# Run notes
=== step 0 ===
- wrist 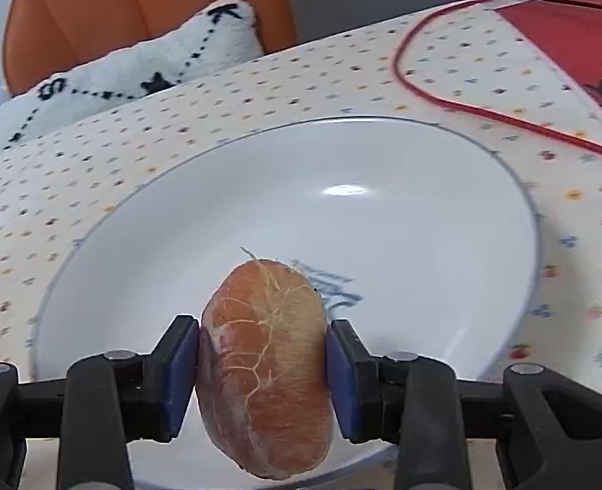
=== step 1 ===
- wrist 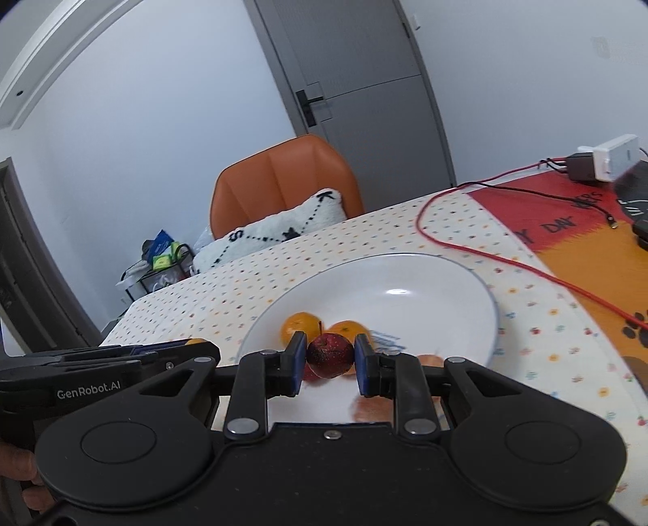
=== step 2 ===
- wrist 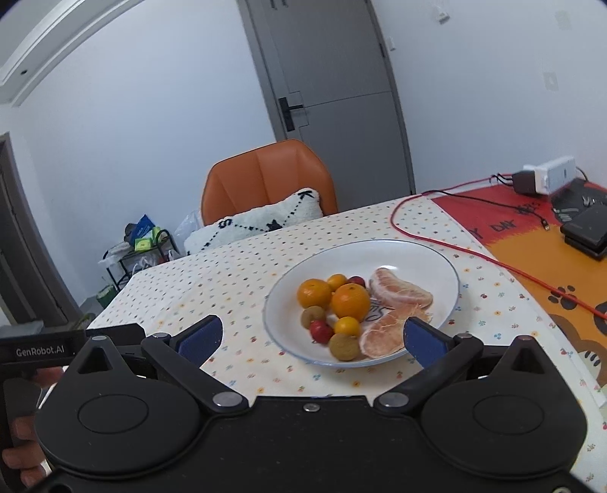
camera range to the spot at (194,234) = 907 millimetres
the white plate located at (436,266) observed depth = 296 millimetres
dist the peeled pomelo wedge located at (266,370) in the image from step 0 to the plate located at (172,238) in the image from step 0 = 184 millimetres
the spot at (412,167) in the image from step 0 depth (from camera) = 267 millimetres
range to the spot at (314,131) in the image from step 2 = 1789 millimetres
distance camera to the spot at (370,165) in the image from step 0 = 282 millimetres
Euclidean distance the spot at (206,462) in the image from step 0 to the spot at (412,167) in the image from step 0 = 164 millimetres
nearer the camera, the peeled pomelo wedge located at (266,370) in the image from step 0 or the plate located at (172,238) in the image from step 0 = the peeled pomelo wedge
